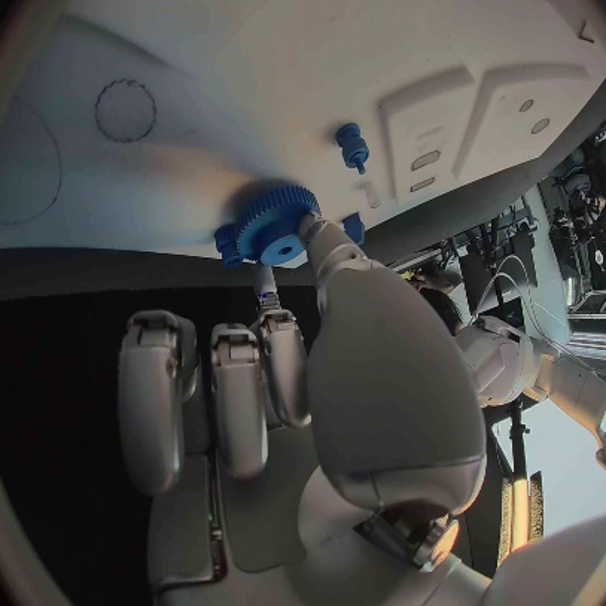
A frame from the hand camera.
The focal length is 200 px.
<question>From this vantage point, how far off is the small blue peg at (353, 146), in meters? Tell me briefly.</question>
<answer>About 0.087 meters from the camera.</answer>
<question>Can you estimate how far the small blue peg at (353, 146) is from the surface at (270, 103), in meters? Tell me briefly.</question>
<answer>About 0.044 meters, straight-line.</answer>
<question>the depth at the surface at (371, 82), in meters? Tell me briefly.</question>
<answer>It's about 0.065 meters away.</answer>
